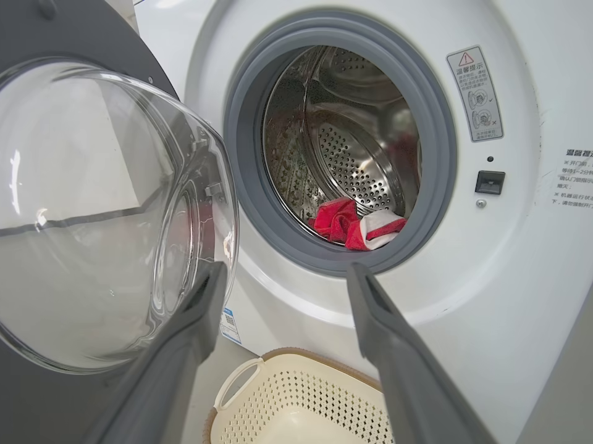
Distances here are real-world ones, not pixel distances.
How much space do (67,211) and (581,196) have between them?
0.410 m

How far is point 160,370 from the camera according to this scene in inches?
2.54

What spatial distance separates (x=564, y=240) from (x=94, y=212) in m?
0.404

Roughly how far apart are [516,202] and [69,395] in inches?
17.26

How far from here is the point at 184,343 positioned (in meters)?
0.073

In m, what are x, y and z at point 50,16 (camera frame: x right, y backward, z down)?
(-0.203, -0.242, -0.171)

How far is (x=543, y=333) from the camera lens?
0.310m

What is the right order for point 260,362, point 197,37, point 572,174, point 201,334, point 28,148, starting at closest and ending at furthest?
point 201,334, point 28,148, point 572,174, point 197,37, point 260,362

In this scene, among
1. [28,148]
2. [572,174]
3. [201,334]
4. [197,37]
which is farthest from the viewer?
[197,37]

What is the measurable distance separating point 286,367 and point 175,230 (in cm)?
37.7

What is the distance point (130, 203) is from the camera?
0.885ft

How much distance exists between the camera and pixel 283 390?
568mm

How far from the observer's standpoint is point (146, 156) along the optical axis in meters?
0.291

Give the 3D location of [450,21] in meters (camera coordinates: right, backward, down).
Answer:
(0.132, -0.280, -0.174)

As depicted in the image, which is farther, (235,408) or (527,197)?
(235,408)

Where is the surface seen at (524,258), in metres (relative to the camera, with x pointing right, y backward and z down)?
(0.217, -0.297, 0.035)

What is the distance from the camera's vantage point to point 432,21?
0.287 meters

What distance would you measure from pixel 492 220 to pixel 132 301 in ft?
1.186

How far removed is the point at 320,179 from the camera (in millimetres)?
850

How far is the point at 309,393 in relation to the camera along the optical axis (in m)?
0.565

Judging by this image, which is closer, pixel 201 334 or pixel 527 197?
pixel 201 334

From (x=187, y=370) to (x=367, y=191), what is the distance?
757 millimetres
